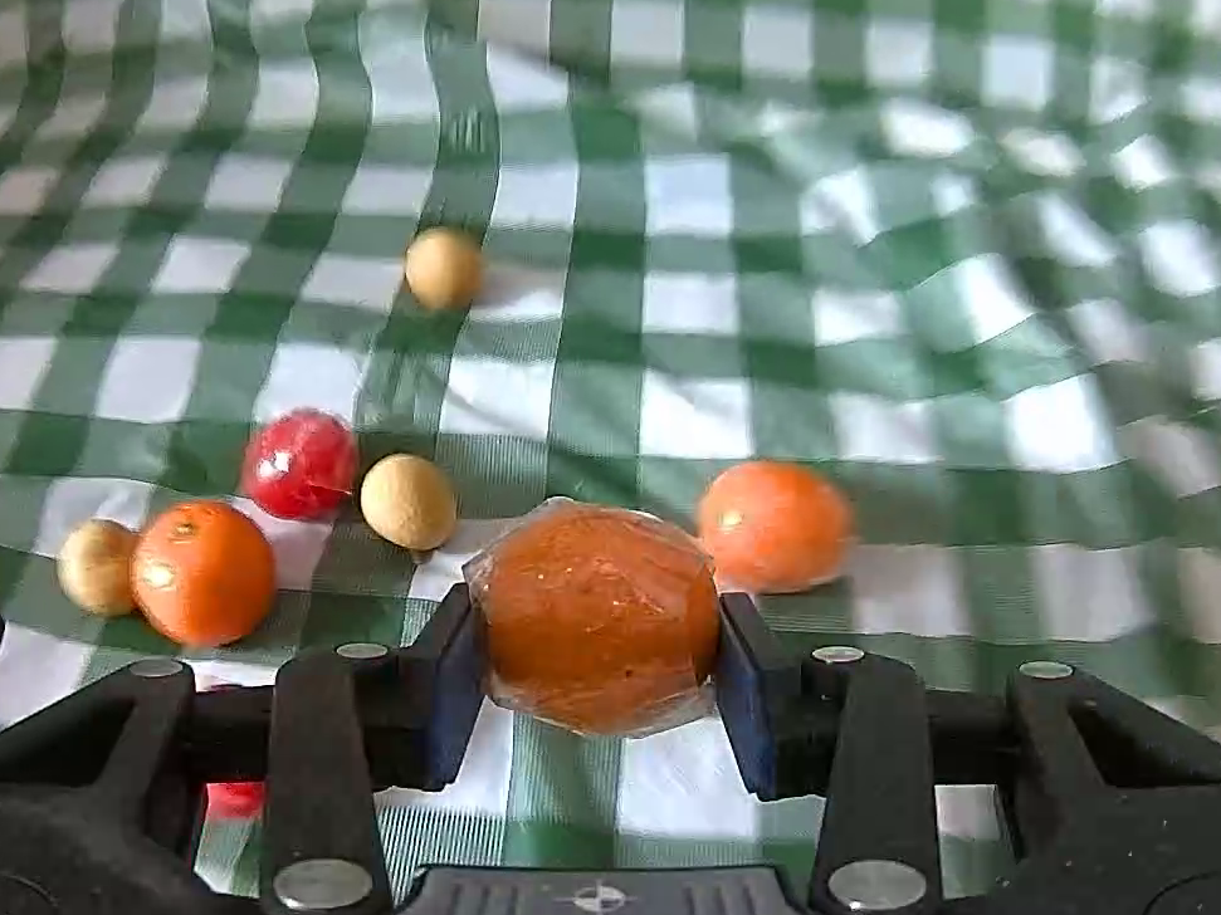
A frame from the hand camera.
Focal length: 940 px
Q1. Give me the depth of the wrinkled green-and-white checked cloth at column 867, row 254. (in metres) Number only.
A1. 0.336

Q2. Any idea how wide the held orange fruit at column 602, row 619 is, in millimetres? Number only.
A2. 32

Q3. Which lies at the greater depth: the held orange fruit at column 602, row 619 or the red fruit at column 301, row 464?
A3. red fruit

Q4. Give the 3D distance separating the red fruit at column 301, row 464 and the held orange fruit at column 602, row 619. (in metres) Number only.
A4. 0.149

